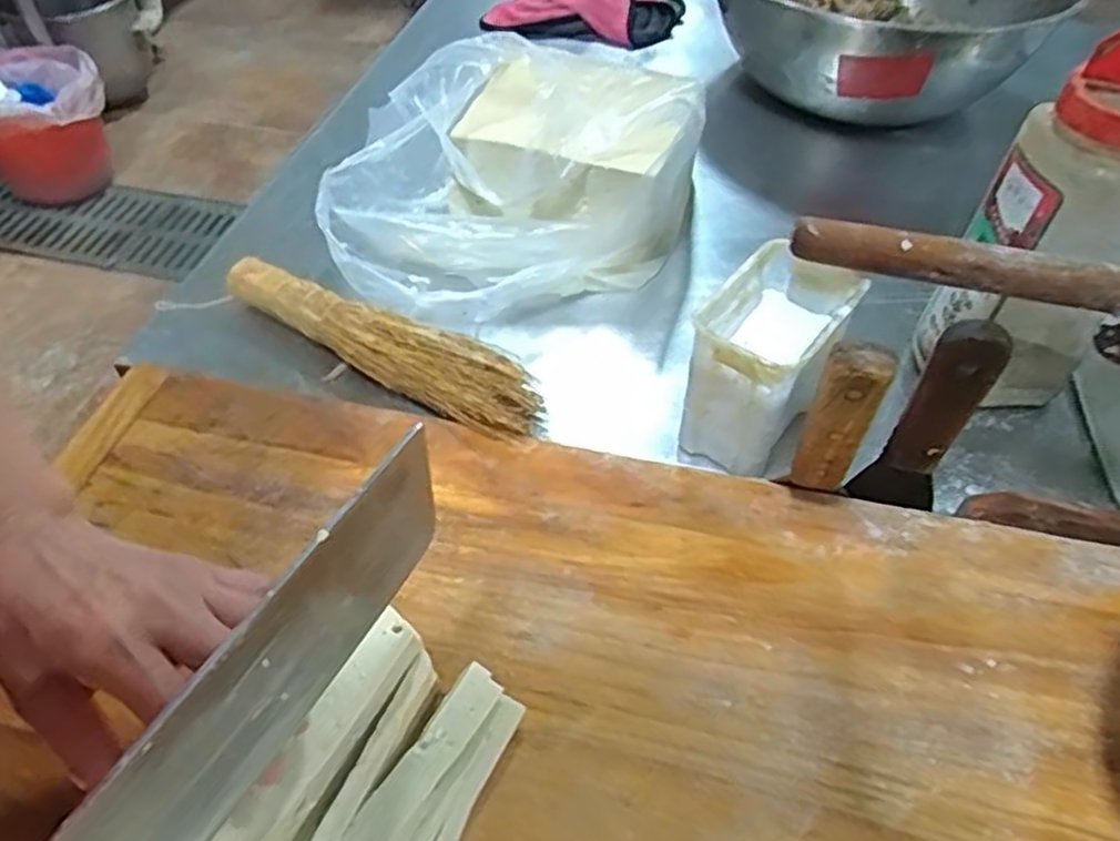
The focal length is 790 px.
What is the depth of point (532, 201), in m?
0.539
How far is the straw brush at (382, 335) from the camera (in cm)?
52.2
